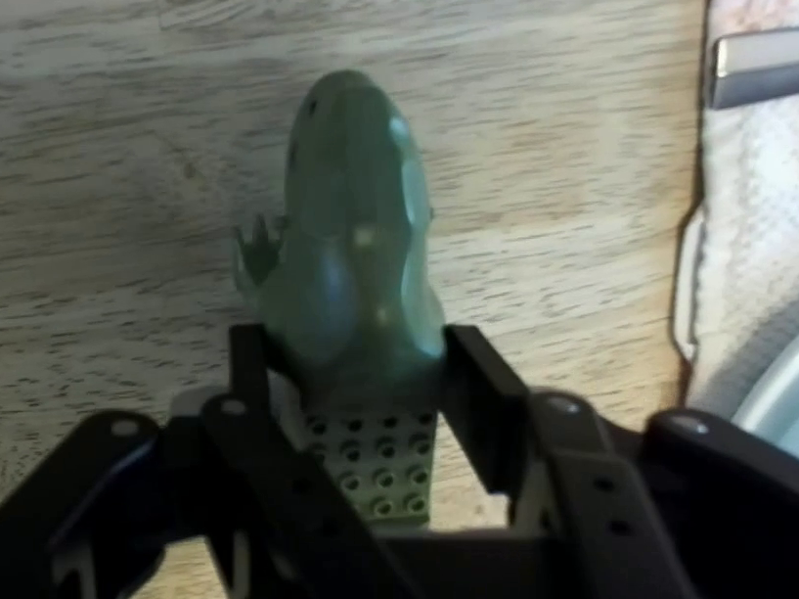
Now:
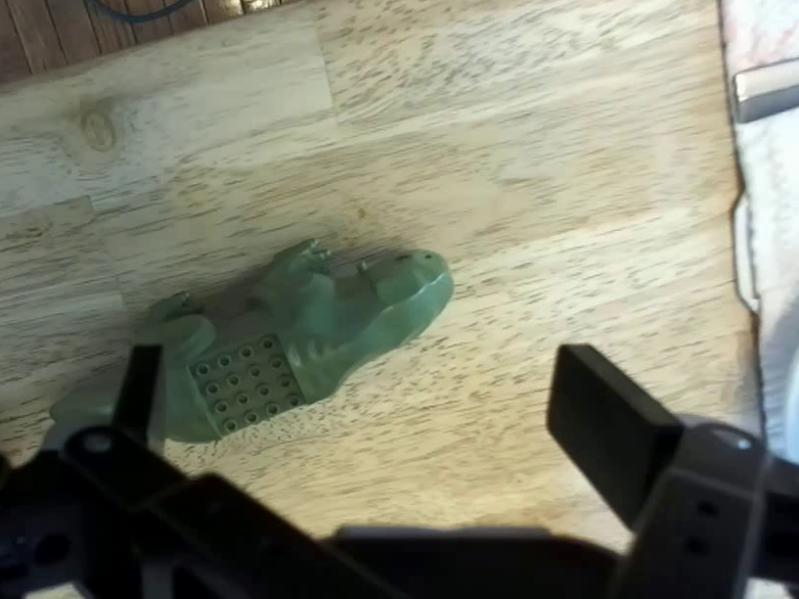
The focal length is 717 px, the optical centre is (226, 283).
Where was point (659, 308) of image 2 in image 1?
[573, 347]
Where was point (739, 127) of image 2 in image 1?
[710, 115]
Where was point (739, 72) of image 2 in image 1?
[723, 37]
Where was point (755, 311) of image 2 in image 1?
[688, 359]
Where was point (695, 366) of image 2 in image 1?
hidden
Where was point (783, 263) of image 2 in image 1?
[732, 302]
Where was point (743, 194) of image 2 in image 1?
[699, 206]
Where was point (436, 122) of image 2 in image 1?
[308, 48]
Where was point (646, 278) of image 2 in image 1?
[564, 304]
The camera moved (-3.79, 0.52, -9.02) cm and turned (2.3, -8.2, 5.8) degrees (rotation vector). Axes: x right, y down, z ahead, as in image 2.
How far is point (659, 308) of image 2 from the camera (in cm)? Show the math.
In image 1: (573, 347)
Lens distortion: small
With the camera's turn undone = (573, 347) rotated by (-2.3, 8.2, -5.8) degrees = (718, 339)
Disparity in x = 718 - 659 = 59 px
Pixels from centre = 718 - 226 = 492 px
Depth = (focal length × move right - pixels from centre × move ahead) / disparity = (717 × (-3.79) - 492 × (-9.02)) / 59 = (-2717.43 - (-4437.84)) / 59 = 1720.41 / 59 = 29.2 cm
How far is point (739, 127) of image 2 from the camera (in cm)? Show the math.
In image 1: (710, 115)
Lens distortion: small
With the camera's turn undone = (710, 115) rotated by (-2.3, 8.2, -5.8) degrees = (849, 69)
Disparity in x = 849 - 739 = 110 px
Pixels from centre = 849 - 226 = 623 px
Depth = (focal length × move right - pixels from centre × move ahead) / disparity = (717 × (-3.79) - 623 × (-9.02)) / 110 = (-2717.43 - (-5619.46)) / 110 = 2902.03 / 110 = 26.4 cm
